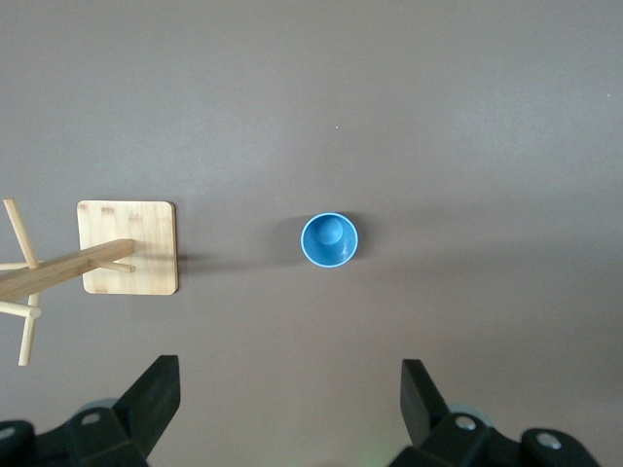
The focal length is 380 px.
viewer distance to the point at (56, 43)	23.5 in
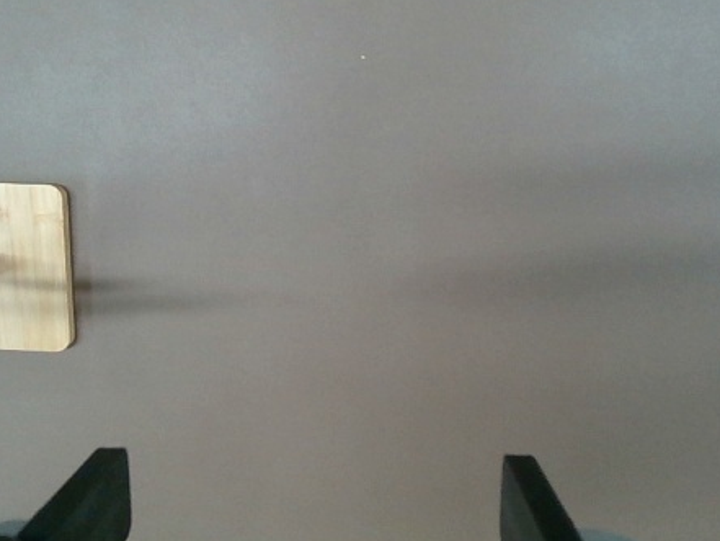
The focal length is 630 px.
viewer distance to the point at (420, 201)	23.2 in
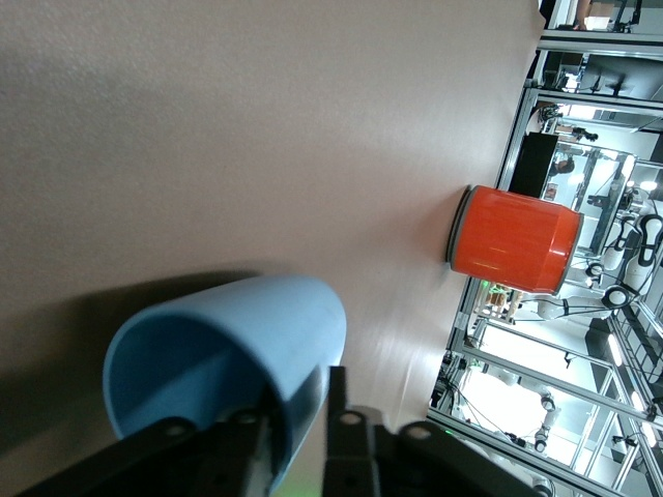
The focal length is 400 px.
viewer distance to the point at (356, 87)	10.7 in
